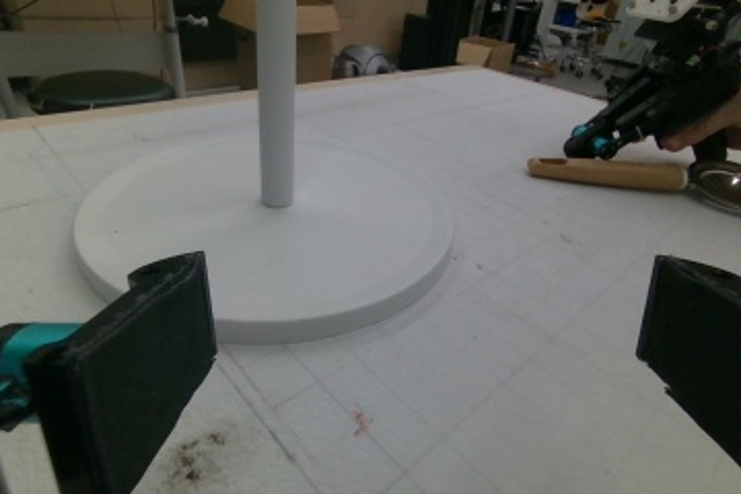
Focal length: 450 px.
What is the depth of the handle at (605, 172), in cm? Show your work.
Physical size ≈ 12.8 cm
Endpoints: (527, 167), (685, 179)
Size in pixels = sqrt((685 - 527)^2 + (179 - 167)^2) = 158 px
Distance = focal length * physical size / size in pixels = 450 * 12.8 / 158 = 36.5 cm
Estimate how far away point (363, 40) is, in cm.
304.7
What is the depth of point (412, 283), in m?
0.217
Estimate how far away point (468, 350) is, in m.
0.197
